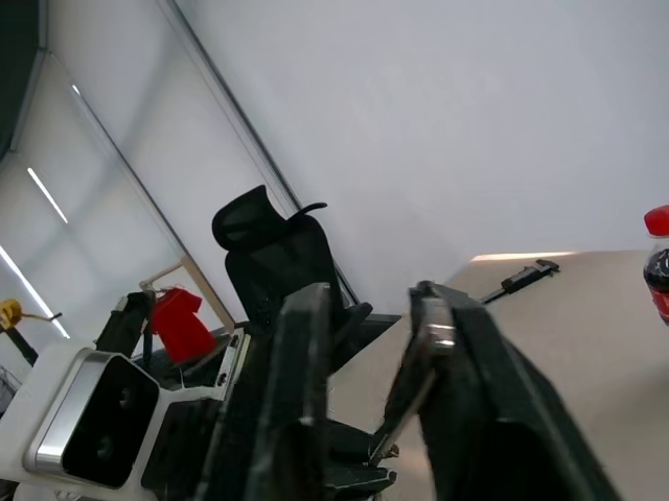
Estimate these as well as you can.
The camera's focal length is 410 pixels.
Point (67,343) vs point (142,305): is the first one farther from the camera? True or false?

false

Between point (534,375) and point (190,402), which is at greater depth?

My answer is point (190,402).

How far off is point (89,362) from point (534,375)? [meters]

Straight line: 0.140 metres.

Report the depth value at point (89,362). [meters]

Around 0.142 metres.

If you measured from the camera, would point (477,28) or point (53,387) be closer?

The nearer one is point (53,387).

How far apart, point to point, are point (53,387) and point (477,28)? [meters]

They're about 0.924 metres apart.

